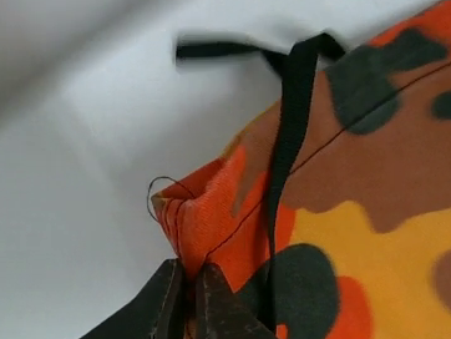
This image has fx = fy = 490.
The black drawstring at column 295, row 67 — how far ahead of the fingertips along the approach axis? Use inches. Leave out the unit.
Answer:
2.8
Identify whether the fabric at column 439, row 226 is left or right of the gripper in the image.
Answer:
right
